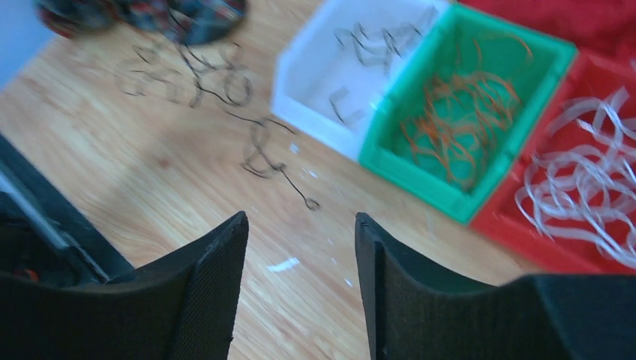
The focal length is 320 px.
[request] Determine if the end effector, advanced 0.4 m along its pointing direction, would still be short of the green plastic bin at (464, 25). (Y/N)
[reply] N.
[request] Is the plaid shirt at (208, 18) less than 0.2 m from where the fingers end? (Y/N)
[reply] N.
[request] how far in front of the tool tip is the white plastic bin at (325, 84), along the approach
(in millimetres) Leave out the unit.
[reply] 271
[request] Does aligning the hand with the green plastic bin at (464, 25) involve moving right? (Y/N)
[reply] Y.
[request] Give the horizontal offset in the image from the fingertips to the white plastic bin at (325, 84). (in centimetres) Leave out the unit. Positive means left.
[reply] -1.9
